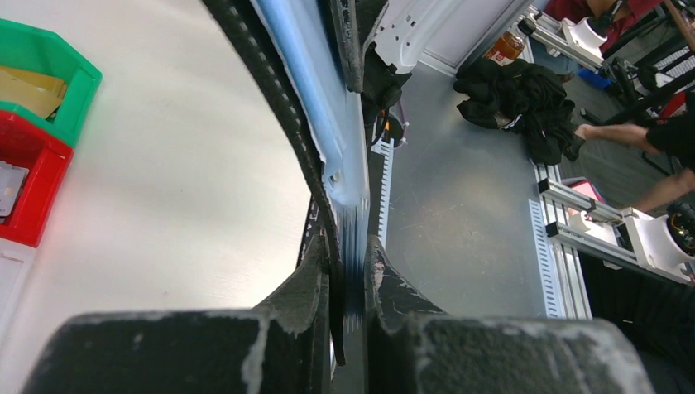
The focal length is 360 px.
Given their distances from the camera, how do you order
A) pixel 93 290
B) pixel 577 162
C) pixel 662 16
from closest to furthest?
1. pixel 93 290
2. pixel 577 162
3. pixel 662 16

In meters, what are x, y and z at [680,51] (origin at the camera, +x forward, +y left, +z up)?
(3.723, -3.542, 1.544)

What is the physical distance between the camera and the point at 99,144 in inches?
17.89

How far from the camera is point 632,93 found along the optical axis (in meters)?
3.662

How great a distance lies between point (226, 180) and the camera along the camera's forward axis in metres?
0.504

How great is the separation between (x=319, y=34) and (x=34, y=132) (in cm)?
44.1

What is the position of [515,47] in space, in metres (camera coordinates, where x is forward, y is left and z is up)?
(0.841, -0.400, 0.356)

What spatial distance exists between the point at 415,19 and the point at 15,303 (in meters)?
0.545

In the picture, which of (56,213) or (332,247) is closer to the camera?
(332,247)

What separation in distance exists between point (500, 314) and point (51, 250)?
0.623 meters

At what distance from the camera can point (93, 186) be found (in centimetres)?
42.9

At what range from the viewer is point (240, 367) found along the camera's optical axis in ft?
0.102

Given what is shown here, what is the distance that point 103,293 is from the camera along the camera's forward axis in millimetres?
385

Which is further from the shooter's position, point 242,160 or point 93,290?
point 242,160

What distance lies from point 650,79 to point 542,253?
4.462 metres

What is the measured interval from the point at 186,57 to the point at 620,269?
1.017 m

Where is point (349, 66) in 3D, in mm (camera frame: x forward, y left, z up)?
(87, -1, 32)

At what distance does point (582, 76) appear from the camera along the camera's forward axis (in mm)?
3605

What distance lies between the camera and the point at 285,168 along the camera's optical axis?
21.76 inches

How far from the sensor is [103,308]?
0.379 m

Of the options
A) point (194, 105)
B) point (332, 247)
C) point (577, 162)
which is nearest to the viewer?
point (332, 247)

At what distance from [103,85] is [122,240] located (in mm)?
230
